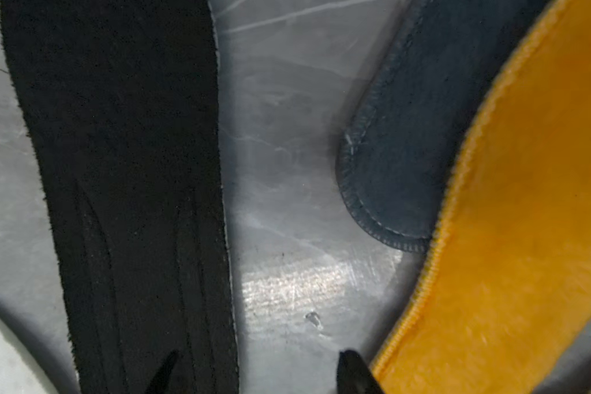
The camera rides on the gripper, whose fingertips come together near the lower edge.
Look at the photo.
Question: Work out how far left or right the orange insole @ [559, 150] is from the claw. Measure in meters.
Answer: right 0.101 m

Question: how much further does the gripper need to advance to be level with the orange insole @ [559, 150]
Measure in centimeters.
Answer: 5.8 cm

